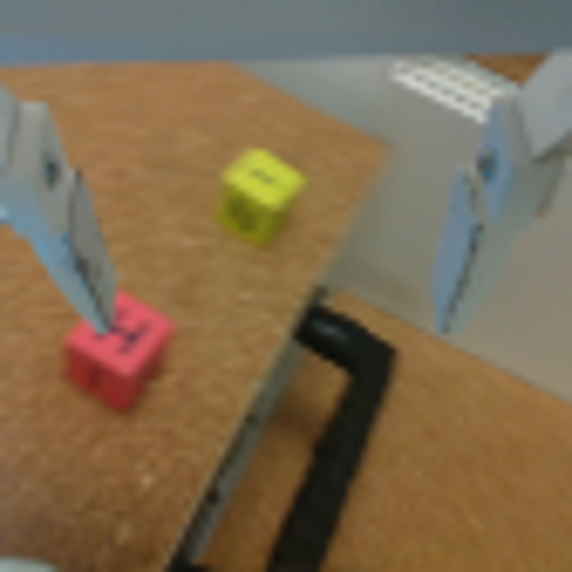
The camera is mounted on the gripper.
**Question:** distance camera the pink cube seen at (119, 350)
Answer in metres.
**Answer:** 0.316 metres

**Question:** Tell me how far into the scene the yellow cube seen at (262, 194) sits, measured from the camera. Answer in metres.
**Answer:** 0.389 metres

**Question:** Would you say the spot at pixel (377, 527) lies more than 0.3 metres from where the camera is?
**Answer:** Yes

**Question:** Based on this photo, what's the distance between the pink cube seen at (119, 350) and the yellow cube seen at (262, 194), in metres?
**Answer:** 0.123 metres

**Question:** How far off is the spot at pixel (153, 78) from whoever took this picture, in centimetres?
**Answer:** 48.2 centimetres

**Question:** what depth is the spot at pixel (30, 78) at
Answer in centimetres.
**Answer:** 45.4 centimetres

